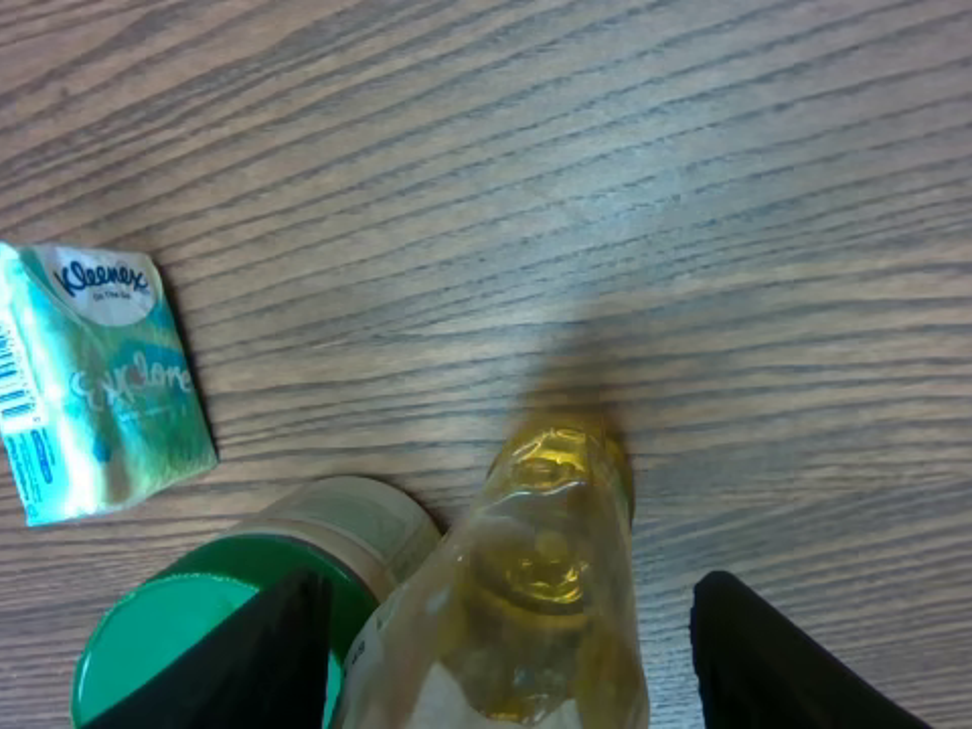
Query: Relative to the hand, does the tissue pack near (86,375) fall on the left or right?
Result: Left.
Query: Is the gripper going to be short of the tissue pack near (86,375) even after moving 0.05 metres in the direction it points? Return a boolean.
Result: True
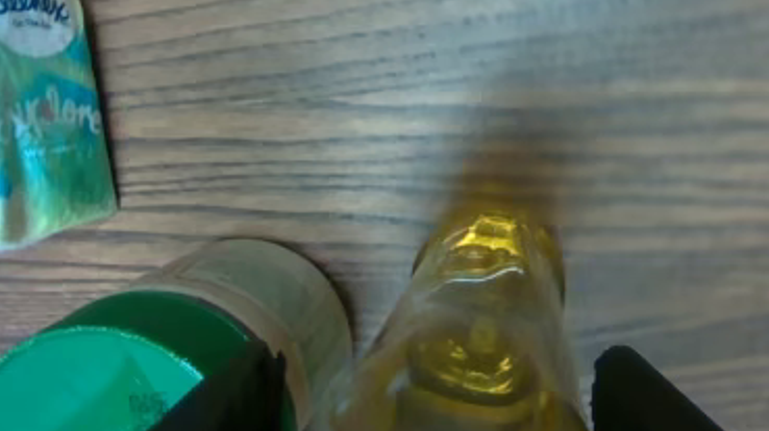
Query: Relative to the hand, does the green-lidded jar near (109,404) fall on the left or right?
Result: Left.
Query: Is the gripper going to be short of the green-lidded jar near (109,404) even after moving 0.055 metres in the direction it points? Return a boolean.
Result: False
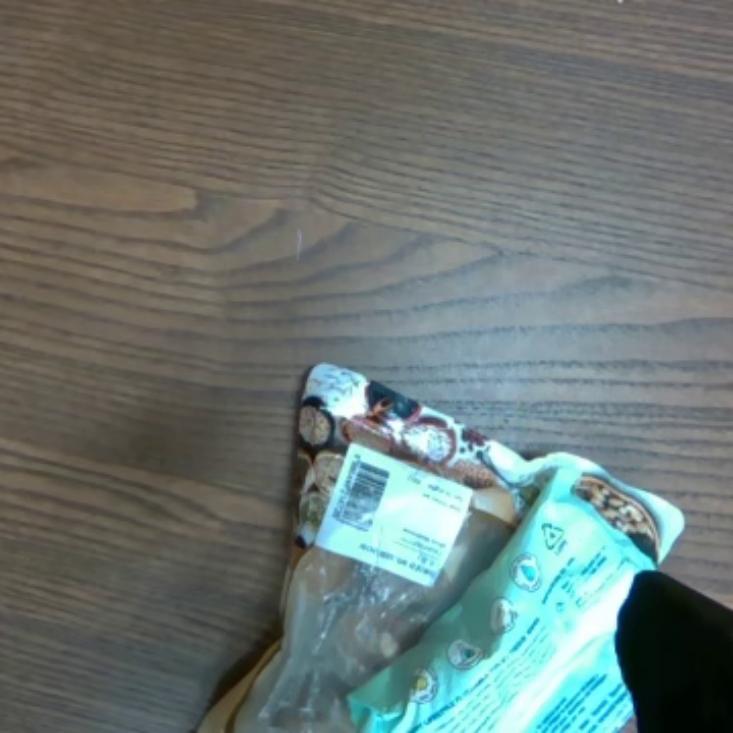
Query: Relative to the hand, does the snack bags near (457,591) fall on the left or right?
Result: Right.
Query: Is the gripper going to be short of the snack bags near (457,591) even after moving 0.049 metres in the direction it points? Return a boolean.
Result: True
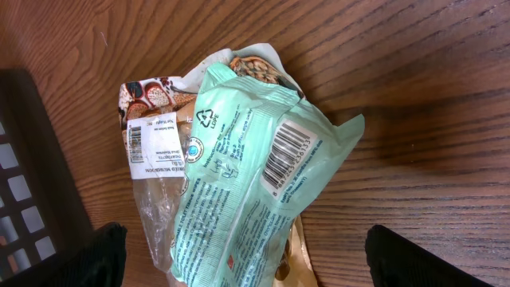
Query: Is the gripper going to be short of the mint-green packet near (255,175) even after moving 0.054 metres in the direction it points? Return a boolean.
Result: False
